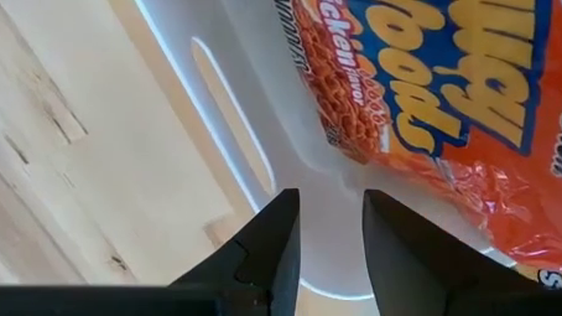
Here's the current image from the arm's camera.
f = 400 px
(1) Does the point at column 286, row 3 sit beyond the 5 cm mark from the camera?
Solution: Yes.
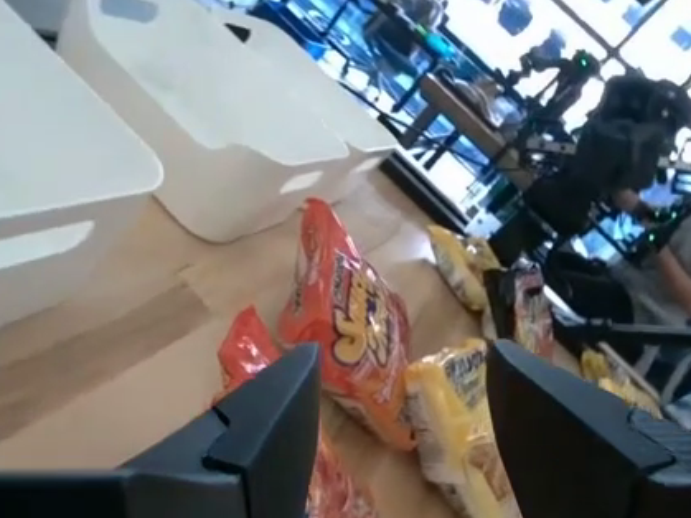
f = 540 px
(2) Does the point at column 223, row 51 sit beyond the 70 cm mark from the camera?
Solution: No.
